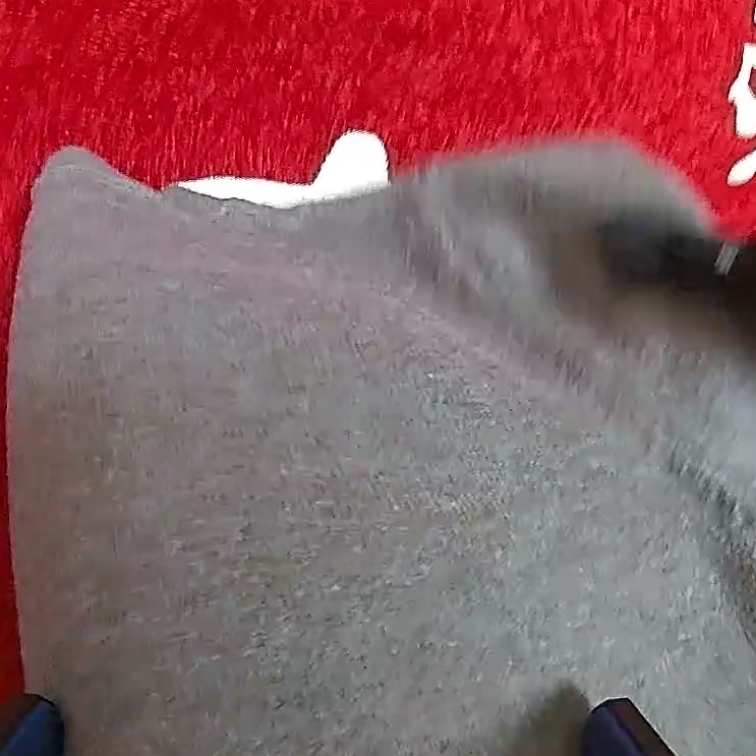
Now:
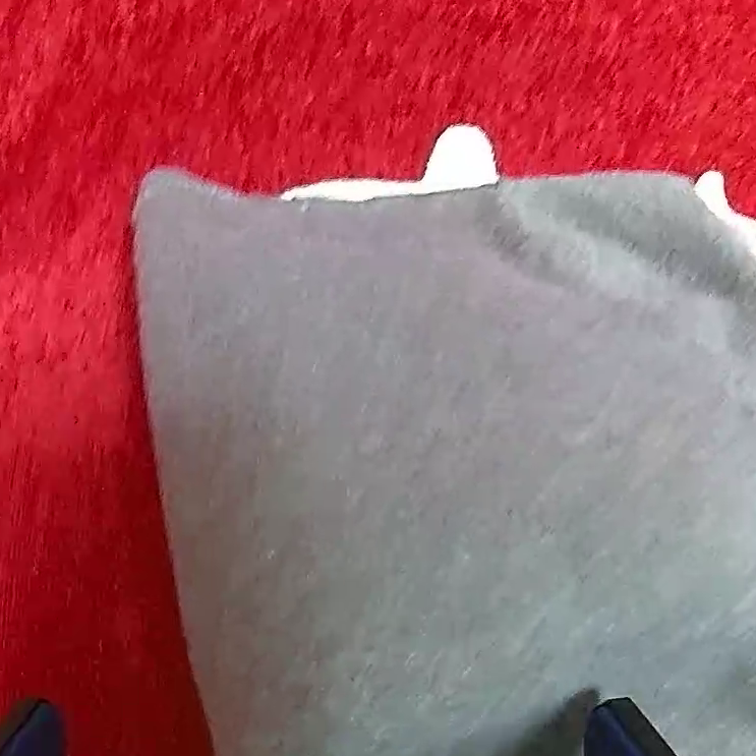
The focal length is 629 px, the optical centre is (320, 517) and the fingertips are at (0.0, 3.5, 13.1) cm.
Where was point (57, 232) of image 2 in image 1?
out of view
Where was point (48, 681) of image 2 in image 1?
out of view
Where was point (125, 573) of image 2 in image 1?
out of view
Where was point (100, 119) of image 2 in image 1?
out of view
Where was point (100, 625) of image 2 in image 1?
out of view
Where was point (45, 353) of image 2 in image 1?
out of view
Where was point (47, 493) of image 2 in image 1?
out of view
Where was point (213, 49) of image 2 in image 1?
[120, 31]
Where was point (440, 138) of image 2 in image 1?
[336, 143]
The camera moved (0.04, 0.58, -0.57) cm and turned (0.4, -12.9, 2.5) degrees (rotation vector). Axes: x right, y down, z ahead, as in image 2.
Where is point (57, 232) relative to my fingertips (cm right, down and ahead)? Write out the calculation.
In image 1: out of view, so can't triangulate
Depth ≈ 25.7 cm
Right of the camera ≈ -12.5 cm
Down from the camera ≈ -13.5 cm
Offset = (right, down, depth) - fingertips = (-12.5, -13.5, 25.7) - (0.0, 3.5, 13.1) = (-12.5, -17.0, 12.6) cm
If I closed now, would that point be between the fingertips? no
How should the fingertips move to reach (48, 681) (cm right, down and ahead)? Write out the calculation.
In image 1: out of view, so can't triangulate
Depth ≈ 16.3 cm
Right of the camera ≈ -7.8 cm
Down from the camera ≈ 4.7 cm
Offset = (right, down, depth) - fingertips = (-7.8, 4.7, 16.3) - (0.0, 3.5, 13.1) = (-7.8, 1.2, 3.2) cm
If I closed now, would that point be between the fingertips? no
